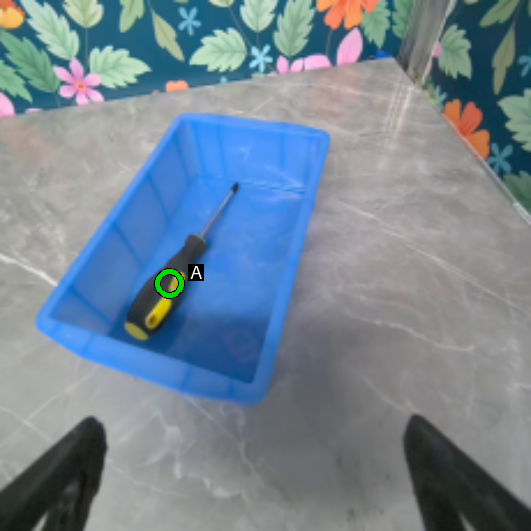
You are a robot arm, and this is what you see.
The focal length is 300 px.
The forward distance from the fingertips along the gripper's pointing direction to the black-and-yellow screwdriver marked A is 124 millimetres.
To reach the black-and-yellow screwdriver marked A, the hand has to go left.
